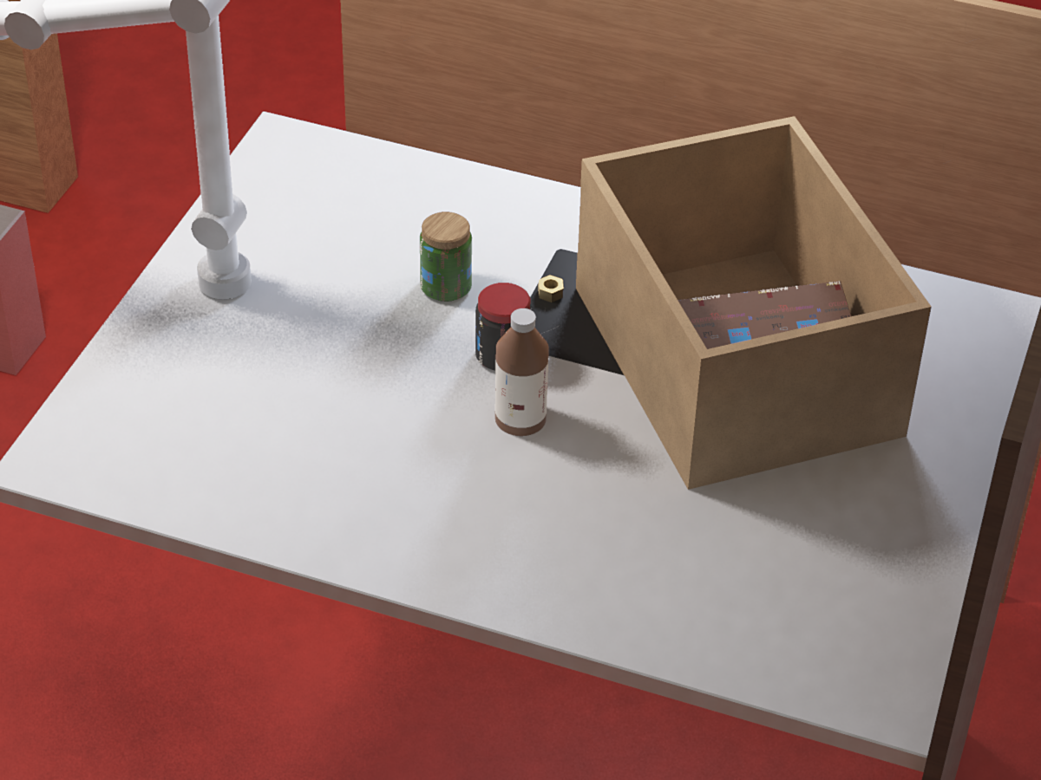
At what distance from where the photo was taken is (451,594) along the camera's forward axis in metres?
2.67

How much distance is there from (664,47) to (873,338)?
0.85m

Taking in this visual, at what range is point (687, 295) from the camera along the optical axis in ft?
10.05

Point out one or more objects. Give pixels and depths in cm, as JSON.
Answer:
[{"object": "bottle", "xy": [521, 377], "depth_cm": 279.7}]

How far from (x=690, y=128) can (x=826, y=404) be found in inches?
32.97

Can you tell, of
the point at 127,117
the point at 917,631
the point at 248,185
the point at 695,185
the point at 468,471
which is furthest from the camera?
the point at 127,117

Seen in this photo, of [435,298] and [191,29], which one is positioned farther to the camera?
[435,298]

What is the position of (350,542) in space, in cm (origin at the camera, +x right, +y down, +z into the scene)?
(-20.5, 18.3, 273.1)

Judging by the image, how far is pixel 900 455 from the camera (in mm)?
2856

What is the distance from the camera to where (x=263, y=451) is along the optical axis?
2840 mm

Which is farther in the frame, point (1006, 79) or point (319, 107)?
point (319, 107)

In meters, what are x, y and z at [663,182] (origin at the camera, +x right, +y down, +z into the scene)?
(0.188, -0.273, 2.983)

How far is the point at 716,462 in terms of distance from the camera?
109.76 inches

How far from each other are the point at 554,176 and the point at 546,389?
2.890 feet

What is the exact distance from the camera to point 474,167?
3265 millimetres

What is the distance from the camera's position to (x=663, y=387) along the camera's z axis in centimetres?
281.1

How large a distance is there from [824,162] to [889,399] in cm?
33.1

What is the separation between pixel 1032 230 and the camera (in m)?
3.40
